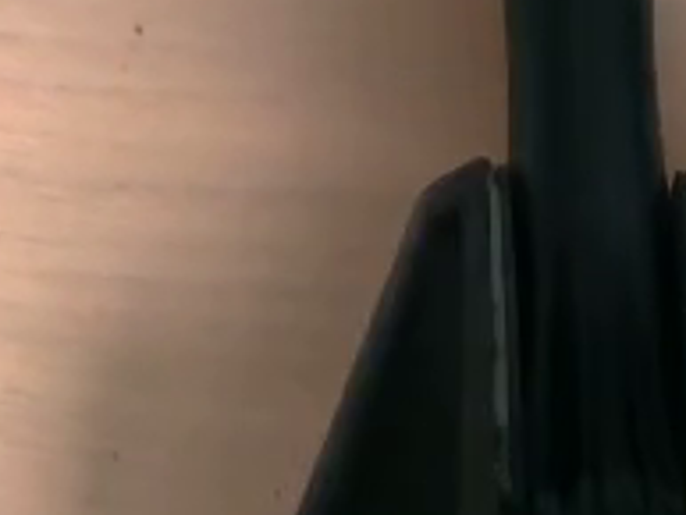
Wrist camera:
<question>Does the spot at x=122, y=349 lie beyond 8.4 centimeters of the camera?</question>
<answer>Yes.</answer>
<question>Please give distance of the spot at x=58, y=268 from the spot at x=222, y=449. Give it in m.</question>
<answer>Approx. 0.028 meters.</answer>
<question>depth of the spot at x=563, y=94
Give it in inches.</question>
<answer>Approx. 4.7 inches.</answer>
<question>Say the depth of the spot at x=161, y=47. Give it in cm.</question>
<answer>Approx. 14.3 centimeters.</answer>
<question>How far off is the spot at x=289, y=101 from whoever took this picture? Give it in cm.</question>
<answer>Approx. 13.8 centimeters.</answer>
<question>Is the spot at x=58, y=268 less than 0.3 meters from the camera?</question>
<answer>Yes.</answer>
